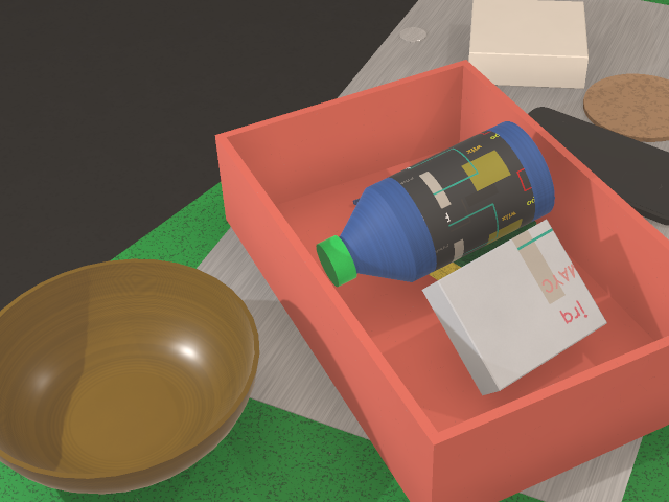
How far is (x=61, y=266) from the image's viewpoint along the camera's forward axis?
192.9 centimetres

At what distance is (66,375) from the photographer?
2.188ft

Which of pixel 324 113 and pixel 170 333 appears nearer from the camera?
pixel 170 333

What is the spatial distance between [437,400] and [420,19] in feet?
1.511

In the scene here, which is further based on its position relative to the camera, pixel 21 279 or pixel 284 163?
pixel 21 279

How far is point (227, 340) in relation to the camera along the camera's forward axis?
0.658 m

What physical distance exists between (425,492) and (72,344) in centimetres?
24.7

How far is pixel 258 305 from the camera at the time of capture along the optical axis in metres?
0.720

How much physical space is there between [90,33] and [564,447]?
2.160 meters

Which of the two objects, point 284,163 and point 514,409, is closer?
point 514,409

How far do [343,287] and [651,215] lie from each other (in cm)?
22.9

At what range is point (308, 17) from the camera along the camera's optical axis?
2.564m

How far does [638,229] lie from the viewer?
2.155 ft

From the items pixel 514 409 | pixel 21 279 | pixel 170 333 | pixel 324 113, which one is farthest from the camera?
pixel 21 279

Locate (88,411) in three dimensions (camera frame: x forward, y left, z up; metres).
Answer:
(0.651, 0.149, -0.097)

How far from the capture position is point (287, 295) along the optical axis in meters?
0.698

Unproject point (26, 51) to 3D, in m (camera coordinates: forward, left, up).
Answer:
(2.490, 0.711, 0.460)

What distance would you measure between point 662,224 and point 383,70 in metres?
0.287

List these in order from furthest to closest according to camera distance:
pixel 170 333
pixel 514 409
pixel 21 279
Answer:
pixel 21 279 → pixel 170 333 → pixel 514 409

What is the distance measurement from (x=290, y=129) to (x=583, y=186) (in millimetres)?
206

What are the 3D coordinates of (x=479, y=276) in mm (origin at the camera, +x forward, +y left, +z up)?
(640, -86, -15)

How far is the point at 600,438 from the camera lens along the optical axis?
606mm

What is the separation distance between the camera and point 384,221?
659 millimetres
